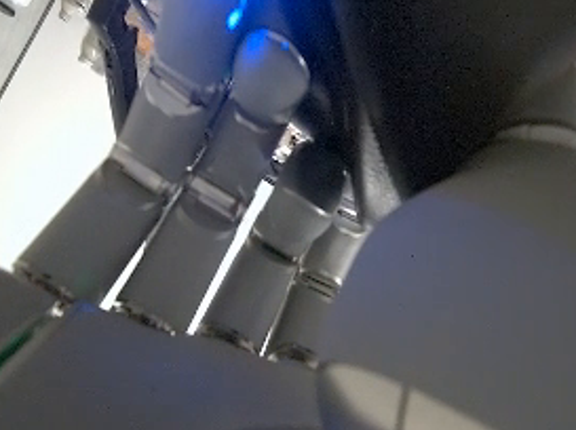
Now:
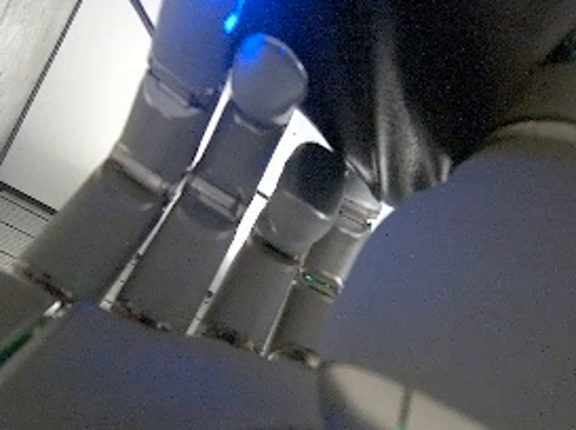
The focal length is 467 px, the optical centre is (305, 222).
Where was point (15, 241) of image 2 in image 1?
out of view
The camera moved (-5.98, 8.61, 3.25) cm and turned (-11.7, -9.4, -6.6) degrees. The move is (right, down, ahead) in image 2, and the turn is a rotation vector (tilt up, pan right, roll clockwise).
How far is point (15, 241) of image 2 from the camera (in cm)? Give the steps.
In image 1: out of view, so can't triangulate
Depth ~ 210.0 cm
